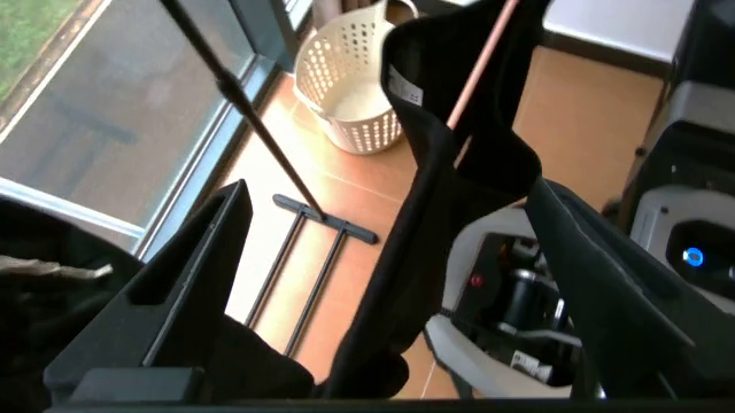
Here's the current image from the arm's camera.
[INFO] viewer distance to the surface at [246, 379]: 53.7 centimeters
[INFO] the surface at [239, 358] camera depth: 56.0 centimeters
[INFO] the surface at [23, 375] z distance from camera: 25.0 centimeters
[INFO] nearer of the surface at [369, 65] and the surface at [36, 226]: The surface at [36, 226]
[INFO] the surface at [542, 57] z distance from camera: 144.7 centimeters
